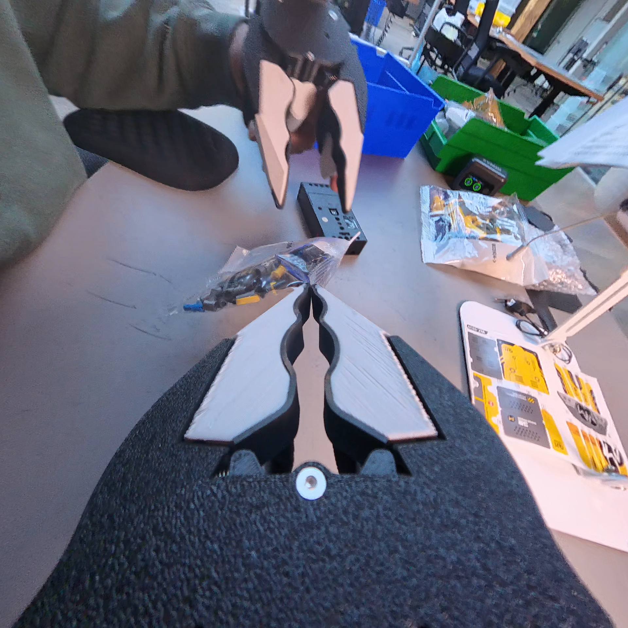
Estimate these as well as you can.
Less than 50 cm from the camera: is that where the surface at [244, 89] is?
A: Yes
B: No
A: Yes
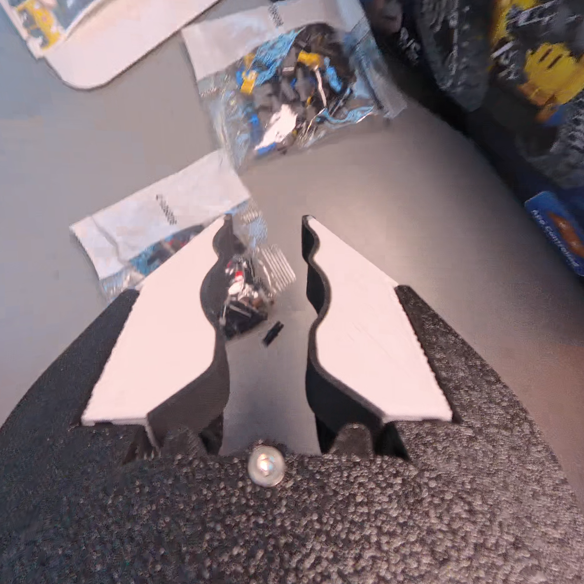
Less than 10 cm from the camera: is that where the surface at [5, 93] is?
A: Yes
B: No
B: No
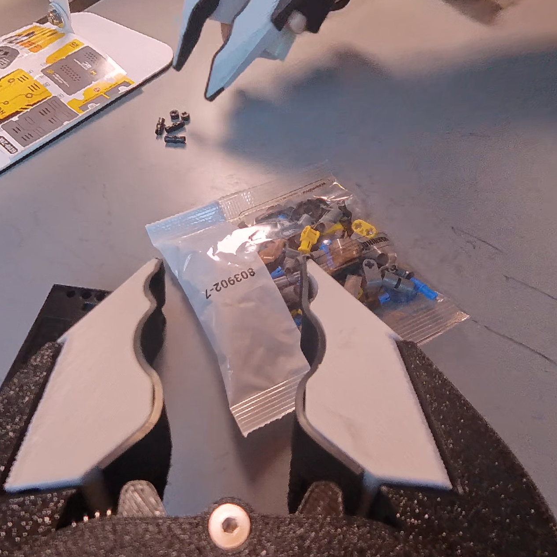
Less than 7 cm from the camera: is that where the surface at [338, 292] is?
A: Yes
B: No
B: No
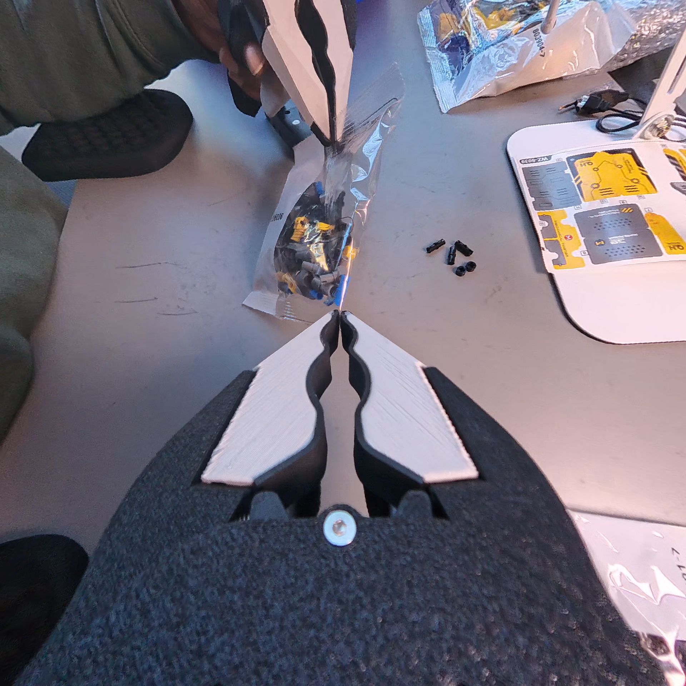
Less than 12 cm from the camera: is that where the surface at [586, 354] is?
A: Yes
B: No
B: No
